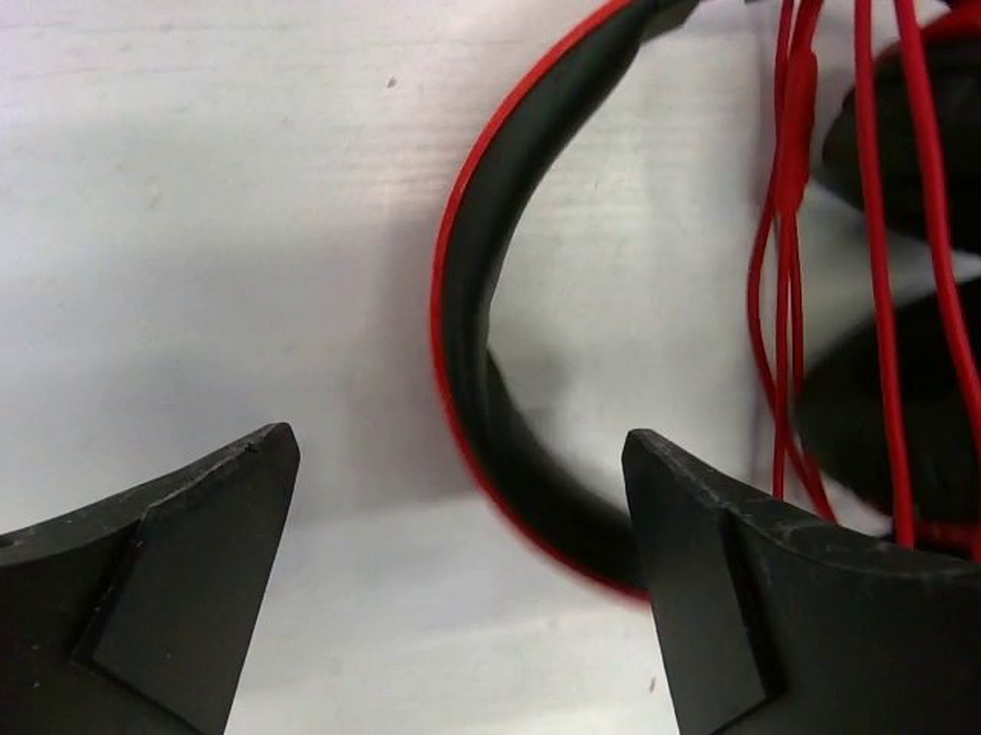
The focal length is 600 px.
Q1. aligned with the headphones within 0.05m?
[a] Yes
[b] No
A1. b

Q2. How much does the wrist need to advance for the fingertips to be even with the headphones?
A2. 0.014m

